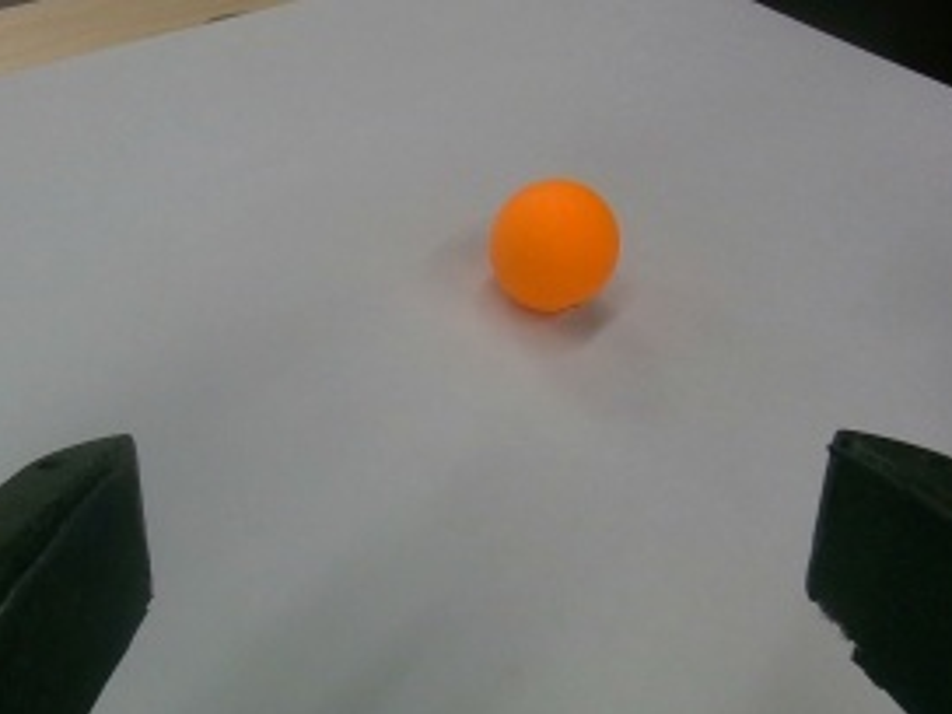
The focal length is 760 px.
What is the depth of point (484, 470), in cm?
20.7
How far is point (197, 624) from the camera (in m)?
0.171
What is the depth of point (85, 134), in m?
0.284
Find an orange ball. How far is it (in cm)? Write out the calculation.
Pixel: (554, 236)
Endpoints: (491, 260), (617, 229)
Apparent size = √((617 - 491)² + (260 - 229)²) = 130 px
Physical size ≈ 3.8 cm
Depth = focal length × physical size / apparent size = 760 × 3.8 / 130 = 22.2 cm
